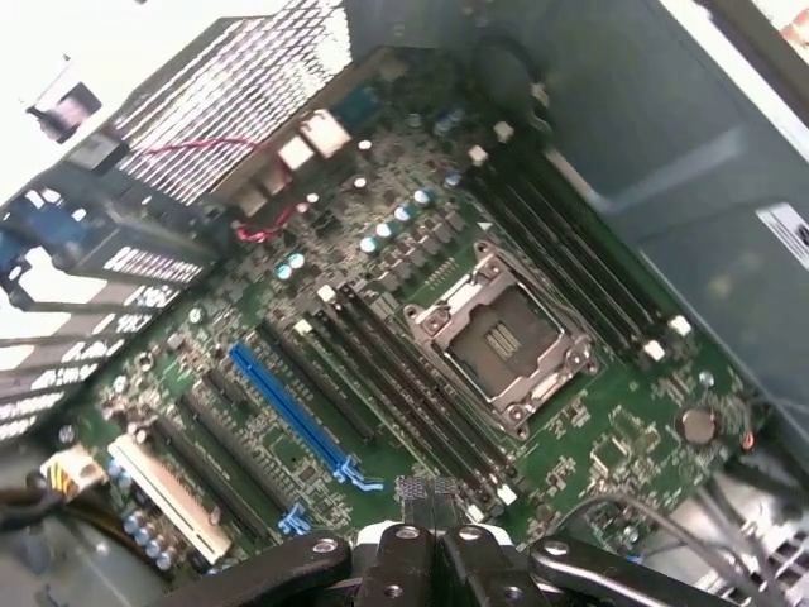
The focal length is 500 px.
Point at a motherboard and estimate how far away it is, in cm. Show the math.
Location: (436, 316)
Endpoints: (169, 569), (602, 224)
Apparent span = sqrt((602 - 169)**2 + (569 - 224)**2) = 554 px
Real span ~ 32.2 cm
Distance from the camera = focal length * real span / apparent span = 500 * 32.2 / 554 = 29.1 cm
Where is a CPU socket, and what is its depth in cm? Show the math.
Location: (501, 331)
Endpoints: (456, 285), (555, 392)
Apparent span = sqrt((555 - 456)**2 + (392 - 285)**2) = 146 px
Real span ~ 8.4 cm
Distance from the camera = focal length * real span / apparent span = 500 * 8.4 / 146 = 28.8 cm
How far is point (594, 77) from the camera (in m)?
0.215
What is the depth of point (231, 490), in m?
0.286
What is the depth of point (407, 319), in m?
0.290
